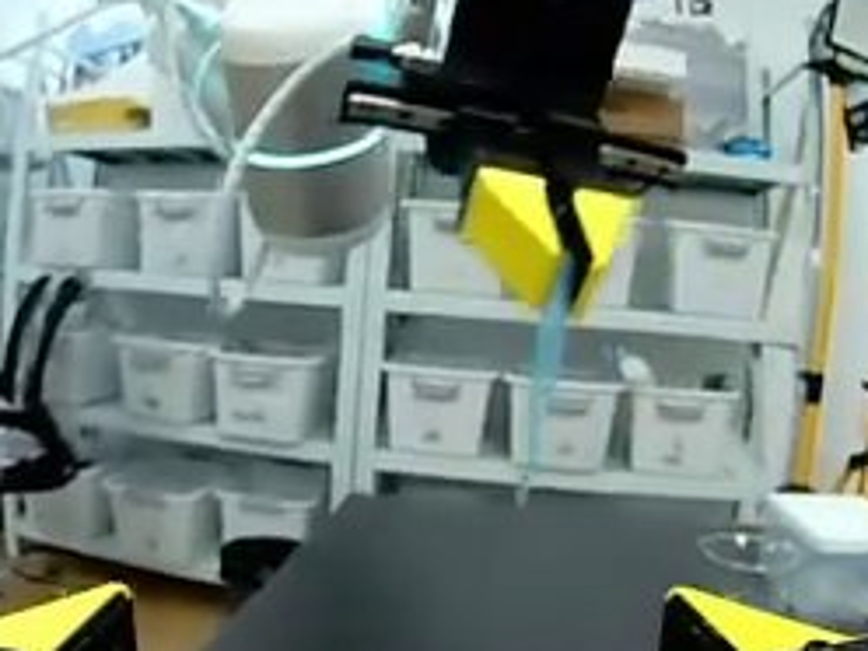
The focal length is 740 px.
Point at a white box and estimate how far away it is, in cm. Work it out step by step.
Position in the image: (267, 393)
Opposite edges: (218, 397), (323, 397)
Span in the image = 323 - 218 = 105 px
Actual span ≈ 28.4 cm
Distance from the camera = focal length × actual span / span in the image = 740 × 28.4 / 105 = 200.2 cm
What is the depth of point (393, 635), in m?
0.449
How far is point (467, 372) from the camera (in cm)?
186.7
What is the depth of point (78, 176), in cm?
253.2
